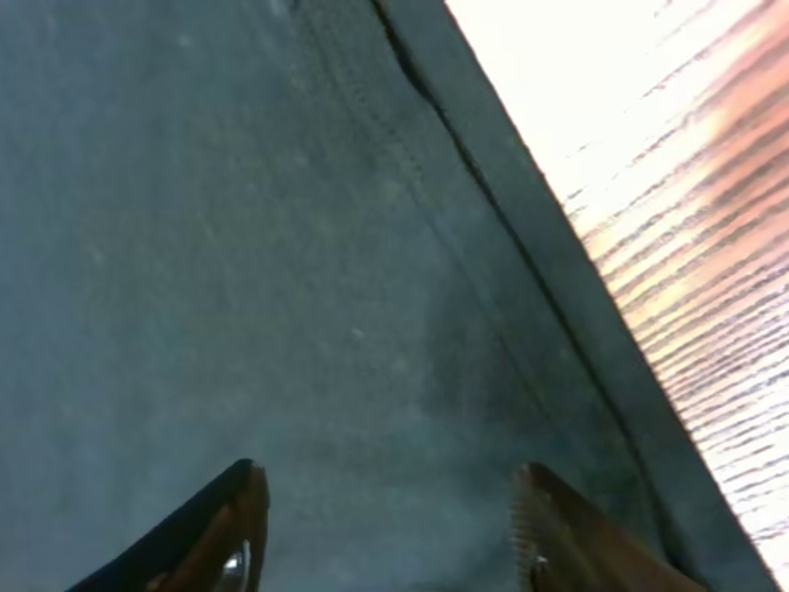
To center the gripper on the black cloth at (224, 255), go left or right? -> To bring the tool in line with the black cloth at (224, 255), nudge it left.
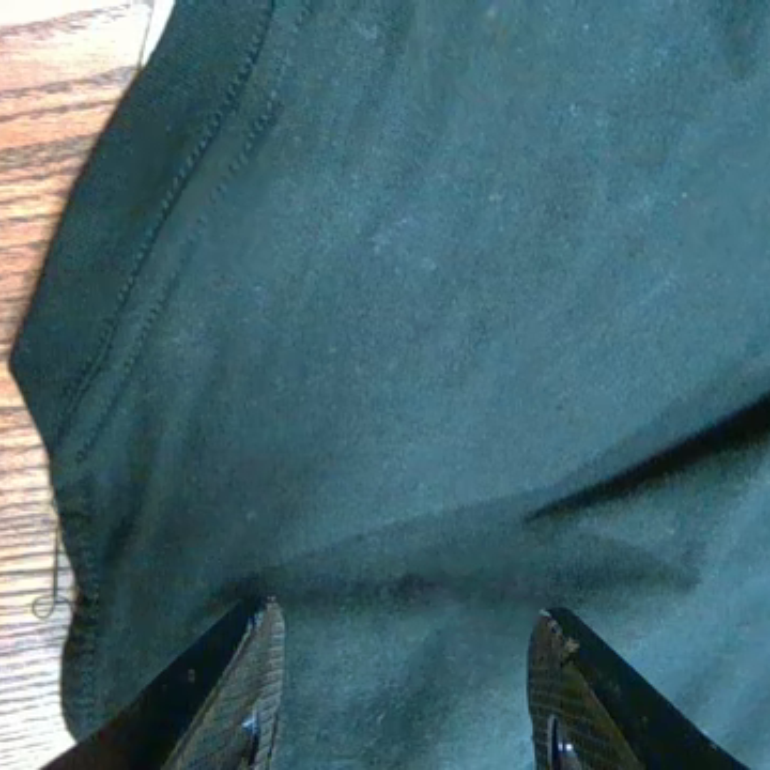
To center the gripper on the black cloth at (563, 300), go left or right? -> To bring the tool in line with the black cloth at (563, 300), nudge it right.
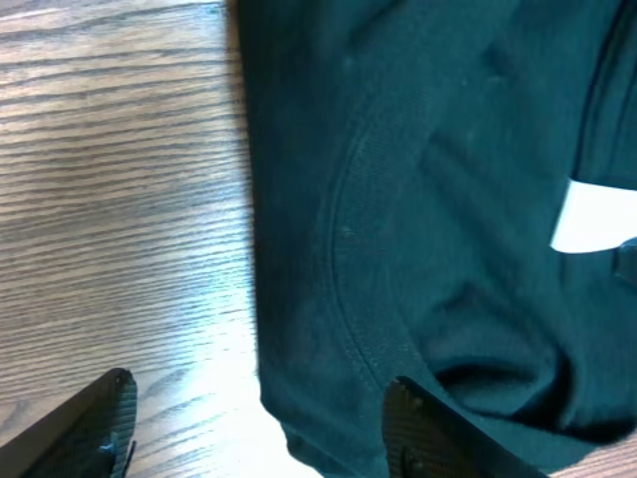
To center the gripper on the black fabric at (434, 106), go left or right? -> To bring the tool in line with the black fabric at (434, 106), nudge it right.
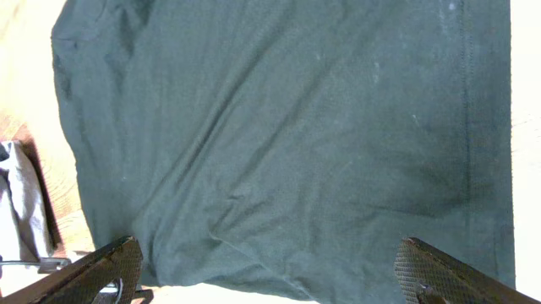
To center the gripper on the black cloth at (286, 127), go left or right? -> To bring the tool in line with the black cloth at (286, 127), nudge it right.
